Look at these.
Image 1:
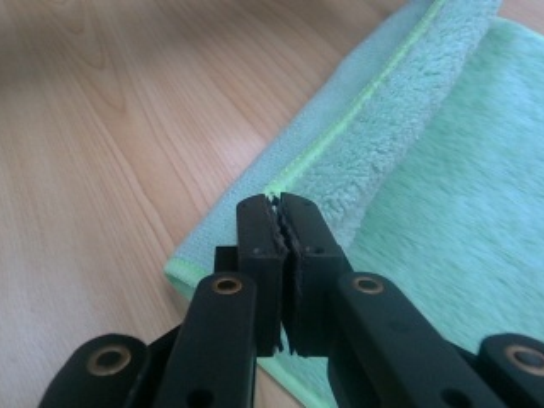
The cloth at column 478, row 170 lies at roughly 191 millimetres from the camera.
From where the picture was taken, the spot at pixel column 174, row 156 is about 188 millimetres away.
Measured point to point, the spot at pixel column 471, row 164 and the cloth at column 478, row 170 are 5 millimetres apart.
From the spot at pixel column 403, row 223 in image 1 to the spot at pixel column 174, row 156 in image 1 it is 116 millimetres.
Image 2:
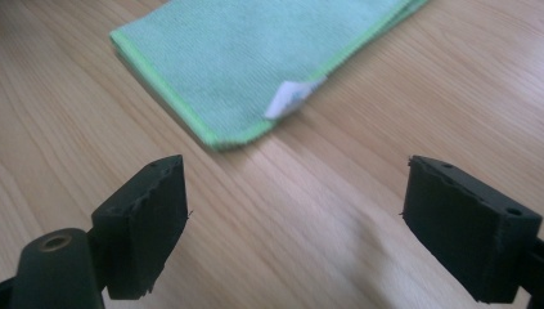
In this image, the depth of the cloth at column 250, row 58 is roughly 168 millimetres.
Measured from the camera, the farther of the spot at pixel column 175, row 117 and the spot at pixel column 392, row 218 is the spot at pixel column 175, row 117.
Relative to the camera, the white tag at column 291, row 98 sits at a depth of 146 millimetres.
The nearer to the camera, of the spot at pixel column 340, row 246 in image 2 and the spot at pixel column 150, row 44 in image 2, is the spot at pixel column 340, row 246 in image 2.
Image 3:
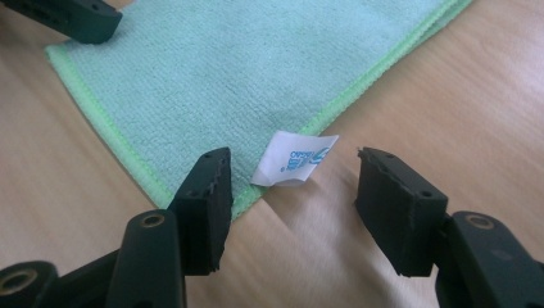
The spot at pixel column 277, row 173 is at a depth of 91 millimetres.
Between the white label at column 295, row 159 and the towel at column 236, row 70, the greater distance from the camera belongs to the towel.
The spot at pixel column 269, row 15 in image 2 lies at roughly 185 millimetres from the camera.
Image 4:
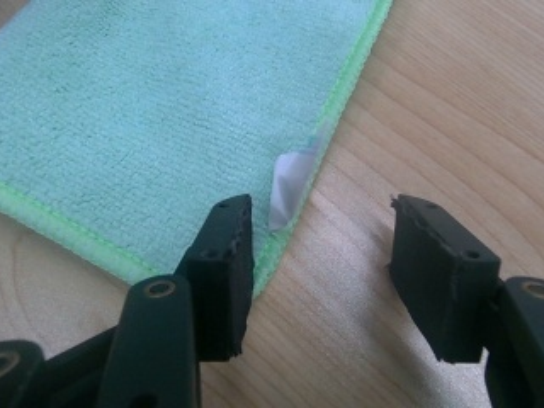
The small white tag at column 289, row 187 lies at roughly 107 millimetres from the camera.
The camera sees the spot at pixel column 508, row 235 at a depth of 109 millimetres.
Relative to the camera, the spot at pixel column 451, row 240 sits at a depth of 69 millimetres.
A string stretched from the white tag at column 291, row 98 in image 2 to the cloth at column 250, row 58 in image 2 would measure 42 millimetres.
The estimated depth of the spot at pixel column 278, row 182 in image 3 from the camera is 101 millimetres.
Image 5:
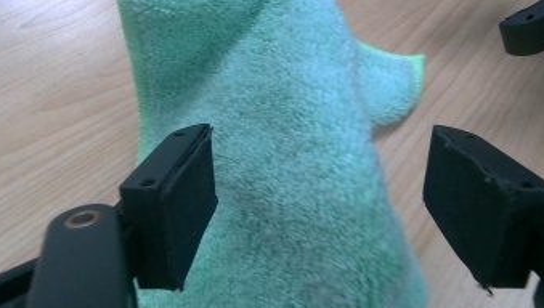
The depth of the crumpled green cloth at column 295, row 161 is 119 millimetres.
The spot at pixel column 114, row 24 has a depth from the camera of 204 millimetres.
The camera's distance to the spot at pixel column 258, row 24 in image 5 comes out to 146 millimetres.
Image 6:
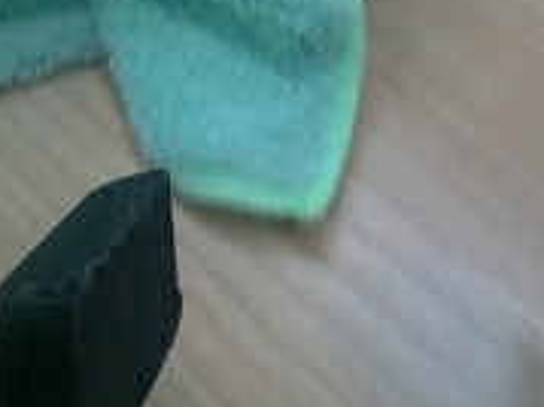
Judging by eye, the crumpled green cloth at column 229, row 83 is 158 millimetres from the camera.
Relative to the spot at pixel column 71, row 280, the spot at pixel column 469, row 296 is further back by 75 millimetres.
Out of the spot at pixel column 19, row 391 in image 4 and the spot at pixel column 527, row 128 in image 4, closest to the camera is the spot at pixel column 19, row 391 in image 4.
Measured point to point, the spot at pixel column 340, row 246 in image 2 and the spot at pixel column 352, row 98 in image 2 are 82 millimetres apart.
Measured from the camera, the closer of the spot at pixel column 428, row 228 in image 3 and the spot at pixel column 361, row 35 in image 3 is the spot at pixel column 428, row 228 in image 3.
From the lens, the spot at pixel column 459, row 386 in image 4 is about 95 millimetres away.
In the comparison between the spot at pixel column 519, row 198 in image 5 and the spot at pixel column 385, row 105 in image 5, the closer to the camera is the spot at pixel column 519, row 198 in image 5.
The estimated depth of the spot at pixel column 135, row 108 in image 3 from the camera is 111 millimetres.
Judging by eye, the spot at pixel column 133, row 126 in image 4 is 116 millimetres from the camera.
